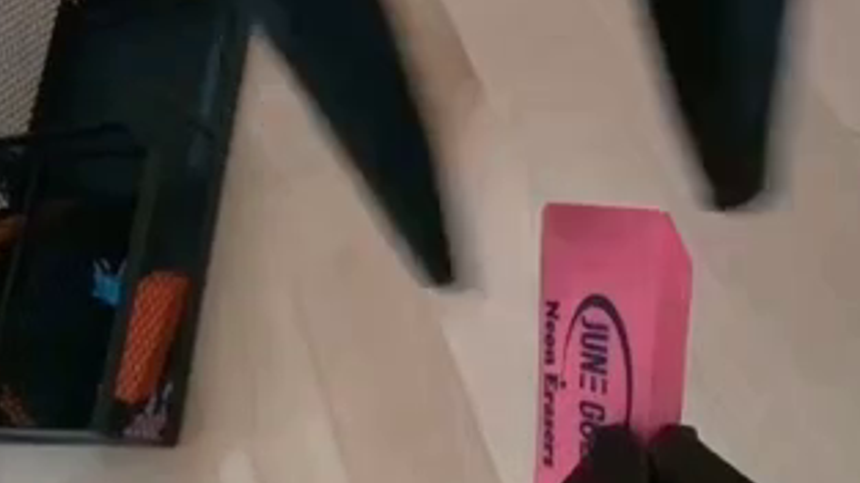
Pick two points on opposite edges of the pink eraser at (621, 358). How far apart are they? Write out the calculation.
Actual size ≈ 1.9 cm
Edge pixels: (539, 357), (685, 360)
Size in pixels = √((685 − 539)² + (360 − 357)²) = 146 px
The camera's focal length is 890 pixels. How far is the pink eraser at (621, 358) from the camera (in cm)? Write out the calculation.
Depth = focal length × actual size ÷ size in pixels = 890 × 1.9 ÷ 146 = 11.6 cm
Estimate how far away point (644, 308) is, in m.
0.107
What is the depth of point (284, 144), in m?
0.338
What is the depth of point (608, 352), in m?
0.110
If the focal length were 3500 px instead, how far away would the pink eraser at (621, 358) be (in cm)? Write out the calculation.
Depth = focal length × actual size ÷ size in pixels = 3500 × 1.9 ÷ 146 = 45.5 cm
